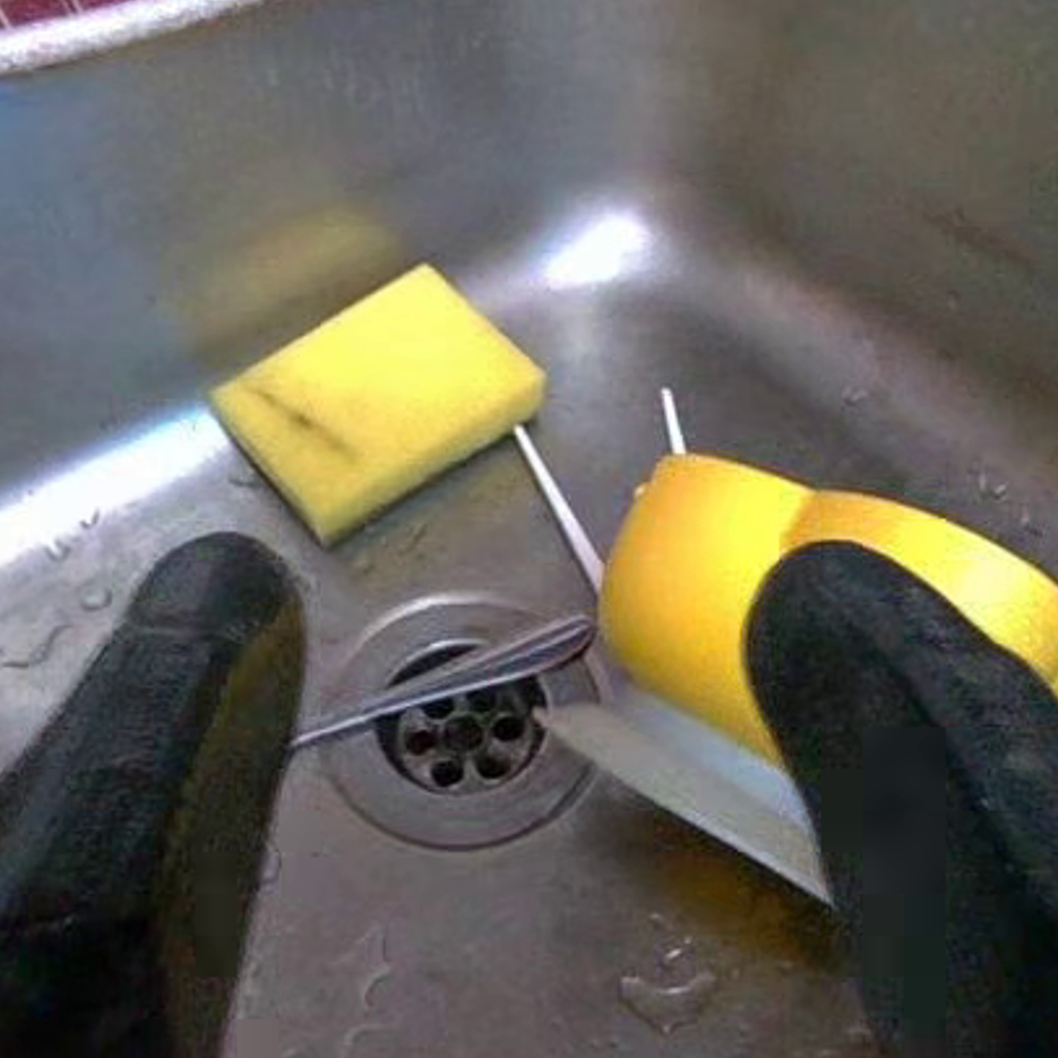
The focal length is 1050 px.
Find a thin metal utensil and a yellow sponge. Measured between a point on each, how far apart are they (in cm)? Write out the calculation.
Thin metal utensil: at (553, 642), depth ~ 31.4 cm
Yellow sponge: at (407, 381), depth ~ 35.1 cm
Difference in the image plane ~ 9.4 cm
Depth difference = 35.1 - 31.4 = 3.7 cm
Distance = sqrt(difference in the image plane**2 + depth difference**2) = sqrt(9.4**2 + 3.7**2) = 10.1 cm
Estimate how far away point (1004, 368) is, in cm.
32.3
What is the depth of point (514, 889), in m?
0.275
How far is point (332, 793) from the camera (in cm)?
29.5
